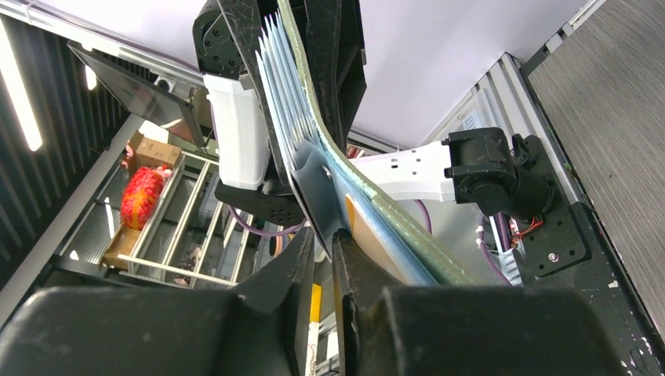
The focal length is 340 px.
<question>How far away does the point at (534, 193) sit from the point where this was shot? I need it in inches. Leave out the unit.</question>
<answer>16.1</answer>
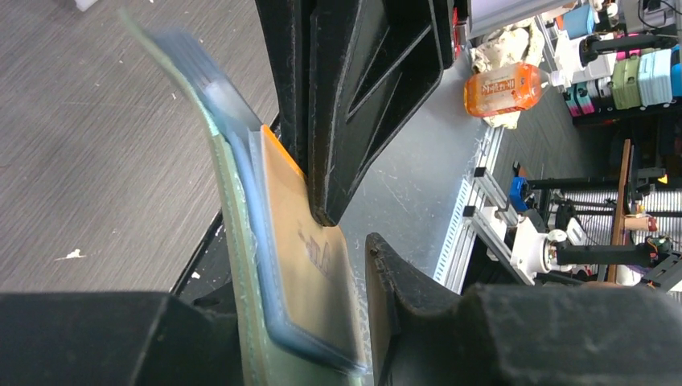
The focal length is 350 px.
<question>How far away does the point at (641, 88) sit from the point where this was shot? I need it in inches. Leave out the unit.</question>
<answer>149.8</answer>
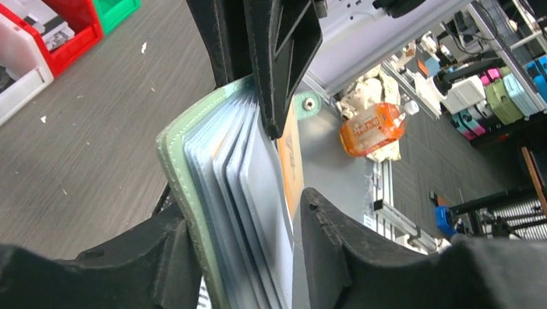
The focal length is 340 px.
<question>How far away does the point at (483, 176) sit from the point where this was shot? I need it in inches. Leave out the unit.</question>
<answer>191.1</answer>
